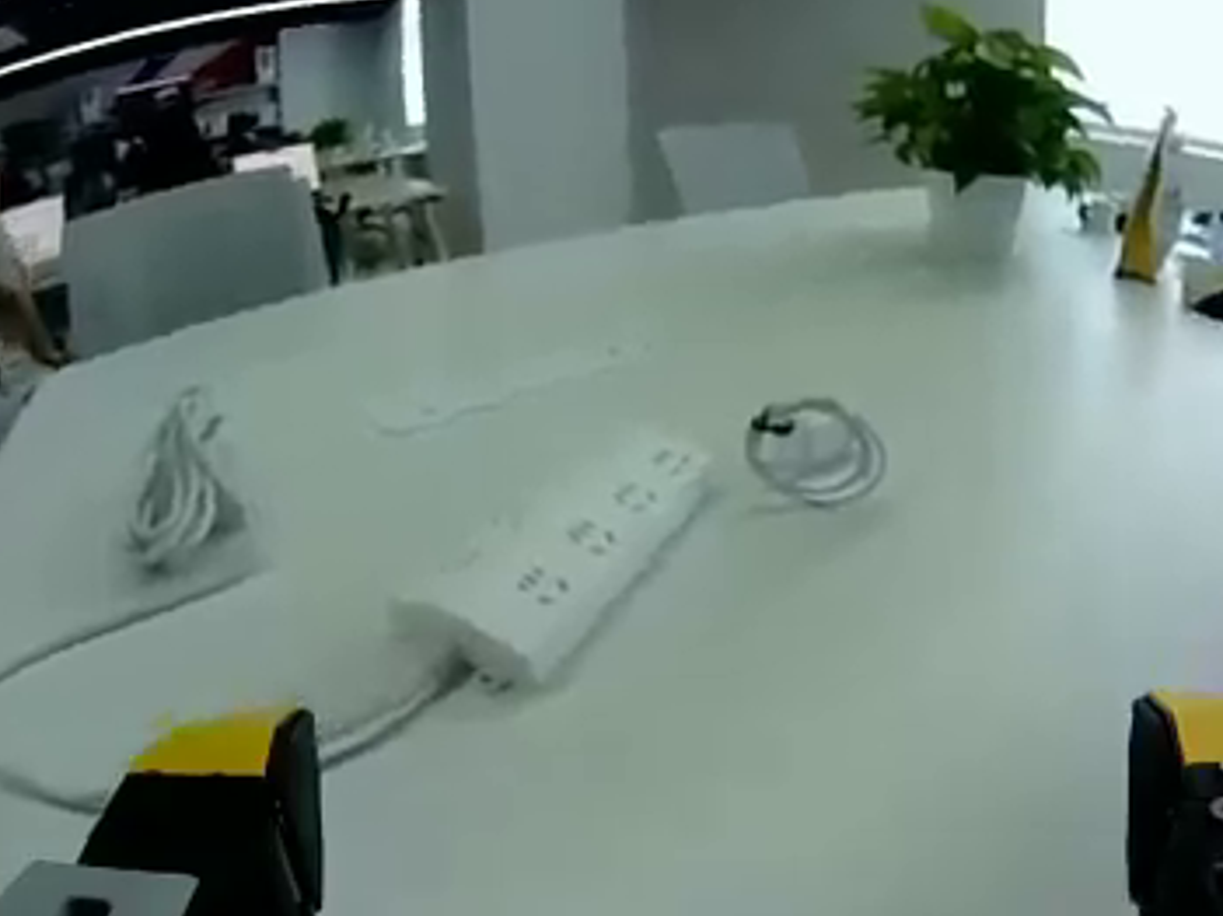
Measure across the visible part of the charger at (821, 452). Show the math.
Physical span ≈ 9.5 cm
Edge pixels: (746, 452), (885, 452)
Apparent span = 885 − 746 = 139 px
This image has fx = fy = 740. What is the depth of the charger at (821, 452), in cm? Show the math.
Depth = focal length × physical span / apparent span = 740 × 9.5 / 139 = 50.6 cm
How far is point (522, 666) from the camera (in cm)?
29.7
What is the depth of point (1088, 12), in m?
2.02
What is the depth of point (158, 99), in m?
3.60
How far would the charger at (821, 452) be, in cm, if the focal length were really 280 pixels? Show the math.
Depth = focal length × physical span / apparent span = 280 × 9.5 / 139 = 19.1 cm
